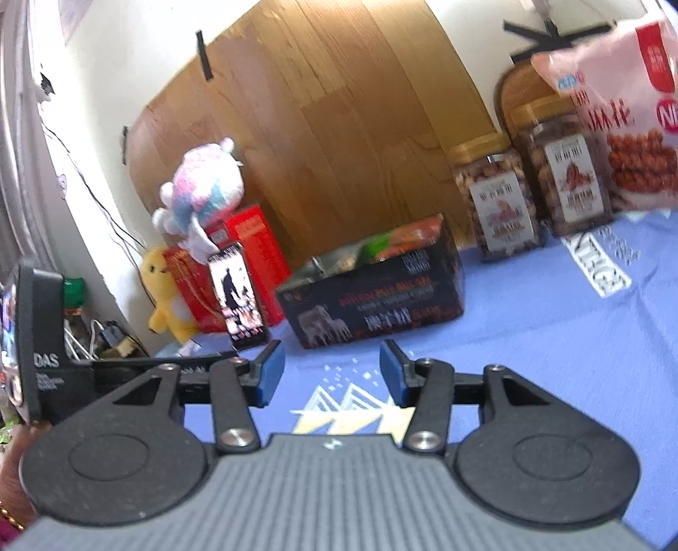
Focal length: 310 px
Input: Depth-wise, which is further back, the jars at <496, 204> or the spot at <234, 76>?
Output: spot at <234, 76>
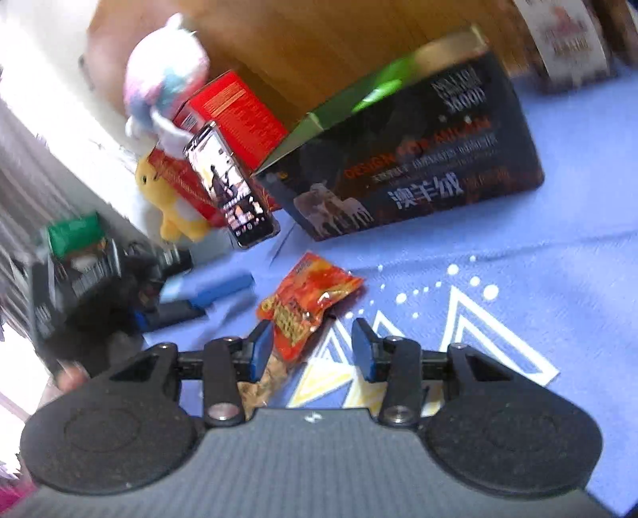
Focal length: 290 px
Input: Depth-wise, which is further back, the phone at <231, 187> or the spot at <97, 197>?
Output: spot at <97, 197>
